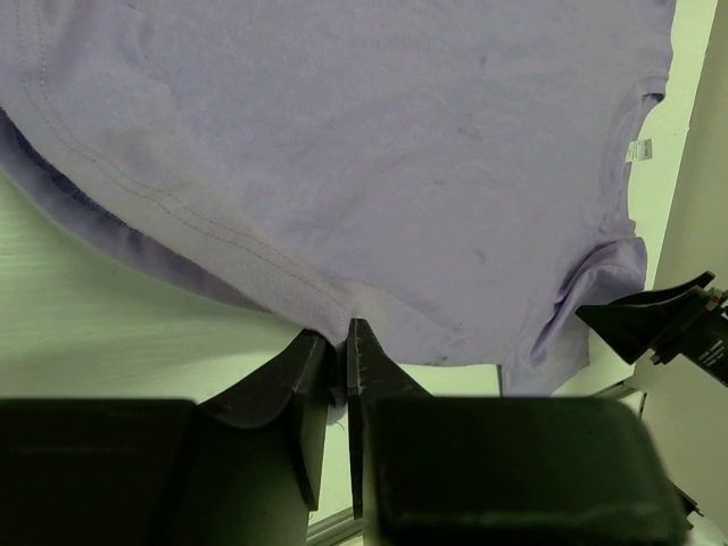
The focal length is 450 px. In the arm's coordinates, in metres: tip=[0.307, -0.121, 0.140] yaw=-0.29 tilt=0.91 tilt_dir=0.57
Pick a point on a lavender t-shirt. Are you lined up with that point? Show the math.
Lavender t-shirt: pixel (405, 165)
Spot straight below the gripper: (197, 263)
Offset right in the image ≈ 0.154 m
Offset up in the image ≈ 0.052 m
Image right, in the arm's axes = (cos(yaw), sin(yaw)) = (cos(-0.29), sin(-0.29)) = (0.958, -0.286)
Image up, in the arm's axes = (-sin(yaw), cos(yaw)) = (0.286, 0.958)
Move = offset right × image right + offset up × image up = 0.154 × (0.958, -0.286) + 0.052 × (0.286, 0.958) = (0.162, 0.006) m
New position = tip + move = (0.307, -0.121) + (0.162, 0.006) = (0.469, -0.115) m
Distance to move = √(0.162² + 0.006²) = 0.162 m
Lined up (within 0.02 m)? 0.162 ≥ 0.02, so no
